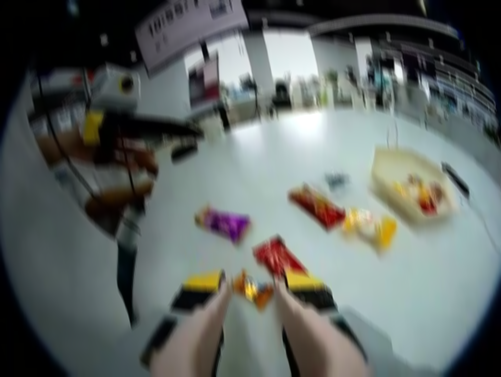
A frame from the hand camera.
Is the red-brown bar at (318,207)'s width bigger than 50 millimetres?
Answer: No
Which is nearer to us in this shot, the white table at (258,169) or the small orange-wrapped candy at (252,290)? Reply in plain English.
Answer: Comparing how far the white table at (258,169) and the small orange-wrapped candy at (252,290) are from the camera, the nearer is the small orange-wrapped candy.
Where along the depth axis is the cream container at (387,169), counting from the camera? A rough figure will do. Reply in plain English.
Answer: The cream container at (387,169) appears at a camera distance of 246 millimetres.
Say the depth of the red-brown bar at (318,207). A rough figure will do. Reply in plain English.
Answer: Seen from the camera, the red-brown bar at (318,207) lies at a depth of 208 millimetres.
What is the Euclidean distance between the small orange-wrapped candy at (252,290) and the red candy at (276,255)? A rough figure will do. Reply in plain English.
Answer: The small orange-wrapped candy at (252,290) and the red candy at (276,255) sit about 46 millimetres from each other.
